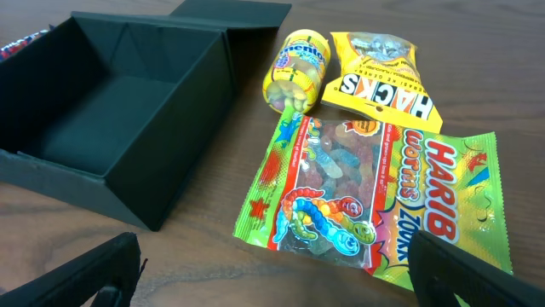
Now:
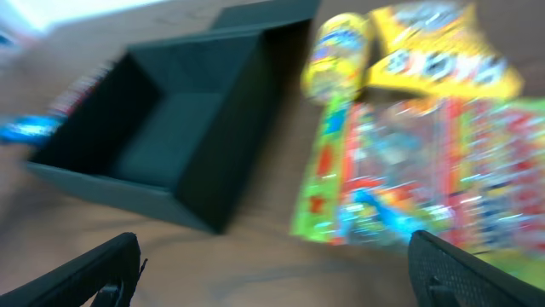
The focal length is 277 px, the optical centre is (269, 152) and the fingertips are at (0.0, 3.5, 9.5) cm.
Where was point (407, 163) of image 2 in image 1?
[345, 179]
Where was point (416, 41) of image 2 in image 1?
[367, 69]
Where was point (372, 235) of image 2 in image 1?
[305, 243]
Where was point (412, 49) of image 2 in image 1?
[362, 76]
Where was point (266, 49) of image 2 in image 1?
[229, 48]
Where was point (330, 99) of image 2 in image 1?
[284, 108]
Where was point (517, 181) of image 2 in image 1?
[430, 205]
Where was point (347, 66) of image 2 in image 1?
[303, 80]
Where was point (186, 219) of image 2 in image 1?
[118, 211]
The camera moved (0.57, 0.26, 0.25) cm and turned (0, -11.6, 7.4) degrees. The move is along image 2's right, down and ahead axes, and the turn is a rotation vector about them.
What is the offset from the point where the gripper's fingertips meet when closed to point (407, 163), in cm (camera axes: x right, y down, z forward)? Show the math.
Same point in image 1: (345, 179)
Lens distortion: small
With the camera's turn undone = (345, 179) rotated by (0, 11.6, -7.4) degrees = (413, 167)
Disparity in x = 413 - 407 = 6 px, too small to triangulate
Depth ≈ 20.4 cm
Right of the camera = (x - centre x) · depth / focal length = (407 - 269) · 20.4 / 277 = 10.2 cm
Down from the camera = (y - centre y) · depth / focal length = (163 - 152) · 20.4 / 277 = 0.8 cm
From the fingertips = (right, down, depth) - fingertips = (10.2, 0.8, 20.4) - (0.0, 3.5, 9.5) = (10.2, -2.7, 10.9) cm
Would closing now pinch that exact spot? no
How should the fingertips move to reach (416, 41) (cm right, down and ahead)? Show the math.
Same point in image 1: (367, 69)
Lens distortion: small
With the camera's turn undone = (367, 69) rotated by (0, 11.6, -7.4) degrees = (423, 44)
Disparity in x = 423 - 416 = 7 px, too small to triangulate
Depth ≈ 24.7 cm
Right of the camera = (x - centre x) · depth / focal length = (416 - 269) · 24.7 / 277 = 13.1 cm
Down from the camera = (y - centre y) · depth / focal length = (41 - 152) · 24.7 / 277 = -9.9 cm
From the fingertips = (right, down, depth) - fingertips = (13.1, -9.9, 24.7) - (0.0, 3.5, 9.5) = (13.1, -13.4, 15.2) cm
Would closing now pinch that exact spot? no
